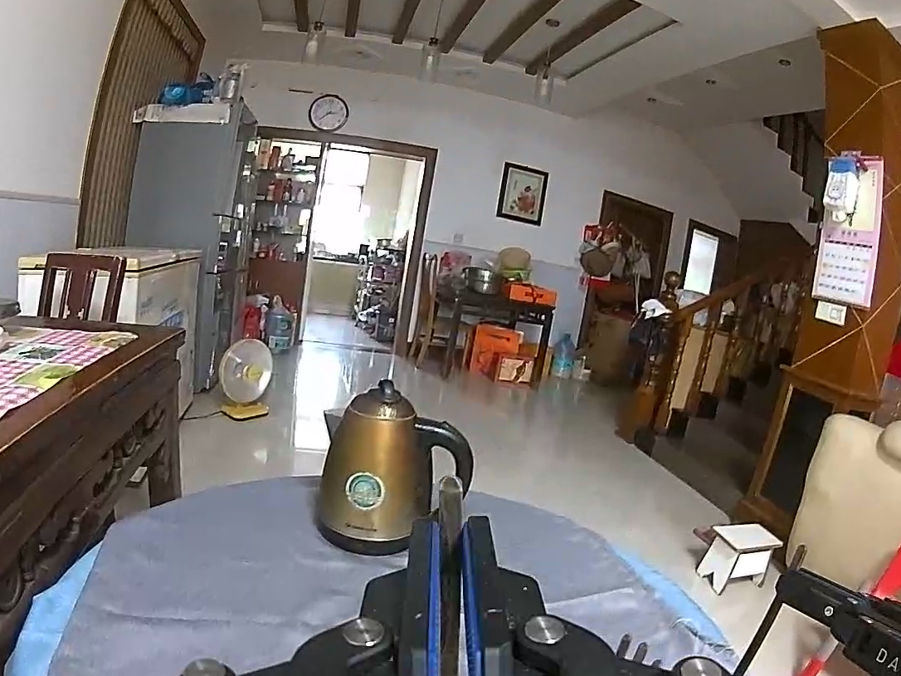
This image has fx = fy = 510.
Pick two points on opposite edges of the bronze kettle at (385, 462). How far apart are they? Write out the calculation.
Physical span ≈ 22.5 cm
Opposite edges: (317, 525), (431, 420)
Apparent span = √((431 − 317)² + (525 − 420)²) = 155 px
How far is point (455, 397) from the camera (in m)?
3.785
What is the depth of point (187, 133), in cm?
241.1
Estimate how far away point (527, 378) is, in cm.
457.1
